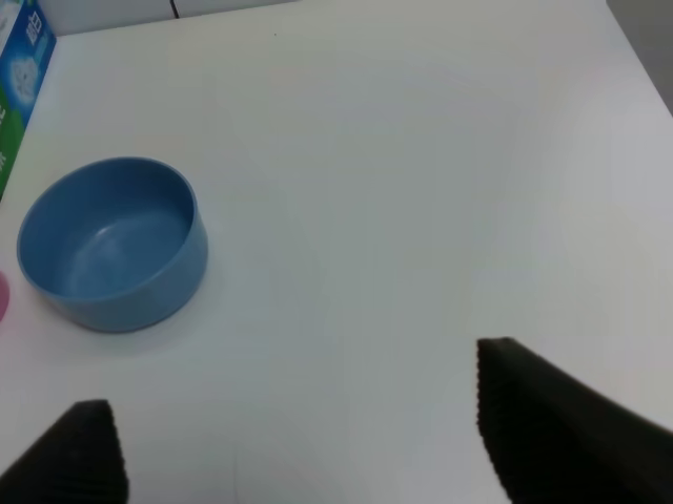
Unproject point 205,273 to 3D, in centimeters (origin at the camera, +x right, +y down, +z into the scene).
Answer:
(-9.1, 1.4, 43.9)

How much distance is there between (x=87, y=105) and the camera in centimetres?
55.2

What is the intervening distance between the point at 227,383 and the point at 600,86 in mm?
389

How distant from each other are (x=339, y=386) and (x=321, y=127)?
239 millimetres

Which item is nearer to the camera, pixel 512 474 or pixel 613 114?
pixel 512 474

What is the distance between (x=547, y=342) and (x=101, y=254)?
0.300 metres

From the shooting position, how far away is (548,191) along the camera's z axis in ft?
1.529

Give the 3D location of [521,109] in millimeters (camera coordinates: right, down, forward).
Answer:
(148, -117, 525)

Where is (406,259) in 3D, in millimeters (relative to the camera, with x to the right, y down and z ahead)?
(46, 5, 437)

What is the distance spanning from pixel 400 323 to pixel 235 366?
0.106 metres

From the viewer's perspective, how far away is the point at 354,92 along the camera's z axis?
0.558 m

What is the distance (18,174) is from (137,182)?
4.79 inches

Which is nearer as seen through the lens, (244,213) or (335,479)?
(335,479)

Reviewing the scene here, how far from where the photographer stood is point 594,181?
0.470 m

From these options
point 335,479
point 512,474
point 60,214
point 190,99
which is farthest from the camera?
point 190,99

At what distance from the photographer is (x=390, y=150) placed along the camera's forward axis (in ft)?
1.665

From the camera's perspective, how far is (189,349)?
0.402 m

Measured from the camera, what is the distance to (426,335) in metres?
0.398

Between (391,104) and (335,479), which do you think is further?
(391,104)

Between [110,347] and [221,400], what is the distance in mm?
82

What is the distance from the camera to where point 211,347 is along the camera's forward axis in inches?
15.86

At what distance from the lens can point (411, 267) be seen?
17.01 inches

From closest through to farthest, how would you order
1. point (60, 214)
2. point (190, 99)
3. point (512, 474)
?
point (512, 474), point (60, 214), point (190, 99)
